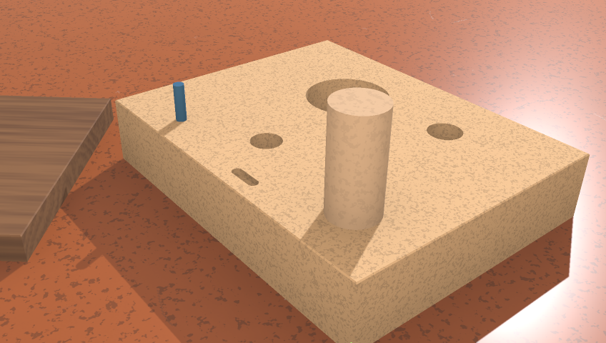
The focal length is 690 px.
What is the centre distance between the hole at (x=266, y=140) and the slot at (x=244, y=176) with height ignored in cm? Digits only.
3.2

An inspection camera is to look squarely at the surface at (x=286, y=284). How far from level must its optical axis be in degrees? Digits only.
0

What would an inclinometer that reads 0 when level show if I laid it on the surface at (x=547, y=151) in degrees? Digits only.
0

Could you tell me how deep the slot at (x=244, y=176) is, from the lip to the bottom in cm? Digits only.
0.3

